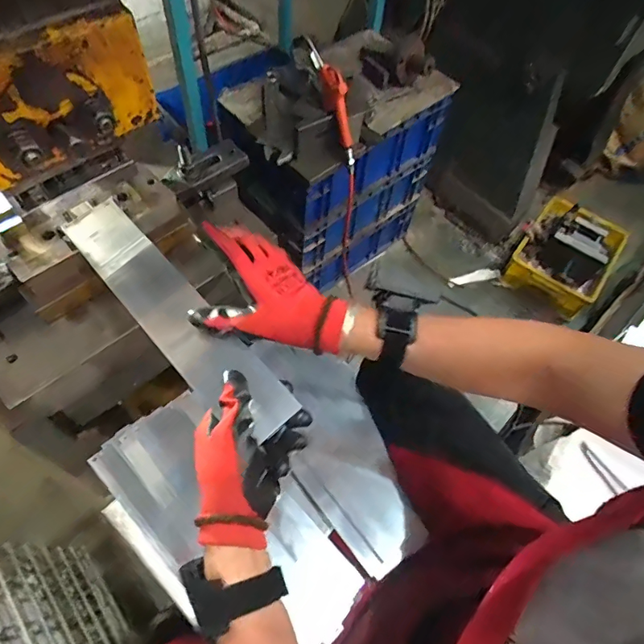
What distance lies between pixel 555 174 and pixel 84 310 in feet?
5.344

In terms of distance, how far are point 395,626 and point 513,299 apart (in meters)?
1.091

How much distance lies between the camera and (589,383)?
0.370 meters

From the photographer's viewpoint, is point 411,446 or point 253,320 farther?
point 411,446

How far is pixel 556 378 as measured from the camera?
0.383 meters

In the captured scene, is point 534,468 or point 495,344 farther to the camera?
point 534,468

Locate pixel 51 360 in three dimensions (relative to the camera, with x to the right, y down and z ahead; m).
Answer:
(-0.301, 0.043, 0.508)

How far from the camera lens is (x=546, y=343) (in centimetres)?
38.2

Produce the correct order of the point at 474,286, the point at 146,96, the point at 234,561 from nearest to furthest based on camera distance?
1. the point at 234,561
2. the point at 146,96
3. the point at 474,286

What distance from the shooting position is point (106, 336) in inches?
21.07

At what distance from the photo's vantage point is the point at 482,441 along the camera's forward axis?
0.554m

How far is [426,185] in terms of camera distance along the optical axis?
1602mm

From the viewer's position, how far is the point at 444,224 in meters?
1.557

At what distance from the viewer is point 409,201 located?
1.379 meters

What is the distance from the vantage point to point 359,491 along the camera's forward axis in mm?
570

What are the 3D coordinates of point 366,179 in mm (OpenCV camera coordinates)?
(107, -339, 1090)

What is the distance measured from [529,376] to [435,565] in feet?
0.929

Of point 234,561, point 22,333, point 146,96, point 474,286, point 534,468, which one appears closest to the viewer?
point 234,561

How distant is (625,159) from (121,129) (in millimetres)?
1632

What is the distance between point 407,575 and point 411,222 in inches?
49.39

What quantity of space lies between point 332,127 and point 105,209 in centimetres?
50.5

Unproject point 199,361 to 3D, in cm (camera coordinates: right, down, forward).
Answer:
(-11.5, 3.7, 42.8)
